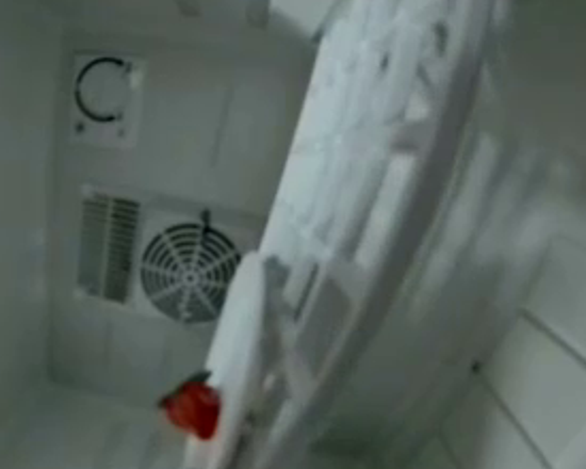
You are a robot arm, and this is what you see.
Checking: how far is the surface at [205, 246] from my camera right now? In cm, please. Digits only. 22.9
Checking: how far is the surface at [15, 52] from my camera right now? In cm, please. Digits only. 14.1
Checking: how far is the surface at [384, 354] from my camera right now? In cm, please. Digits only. 28.3
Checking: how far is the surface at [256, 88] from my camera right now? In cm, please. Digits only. 21.9
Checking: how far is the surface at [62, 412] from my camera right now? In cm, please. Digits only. 21.6
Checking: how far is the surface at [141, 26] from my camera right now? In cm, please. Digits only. 18.9
